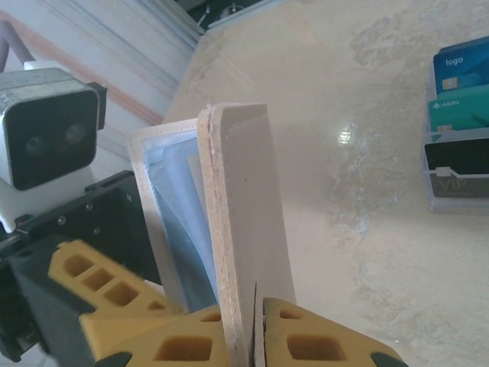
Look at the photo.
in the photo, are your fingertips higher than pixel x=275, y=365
Yes
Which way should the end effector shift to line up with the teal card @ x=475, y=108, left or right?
Right
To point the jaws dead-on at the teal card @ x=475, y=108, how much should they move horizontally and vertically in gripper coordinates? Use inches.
Right 6.9in; up 0.8in
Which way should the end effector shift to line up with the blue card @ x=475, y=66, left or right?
Right
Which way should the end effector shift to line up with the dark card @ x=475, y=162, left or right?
Right
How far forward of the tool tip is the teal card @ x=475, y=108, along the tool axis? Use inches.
7.6in
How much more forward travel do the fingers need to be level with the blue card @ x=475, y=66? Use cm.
21.0cm
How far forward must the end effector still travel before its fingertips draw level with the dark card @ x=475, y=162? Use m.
0.171m
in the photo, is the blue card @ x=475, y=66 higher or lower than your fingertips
Higher
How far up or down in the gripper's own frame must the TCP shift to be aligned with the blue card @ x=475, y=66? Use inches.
Up 1.9in
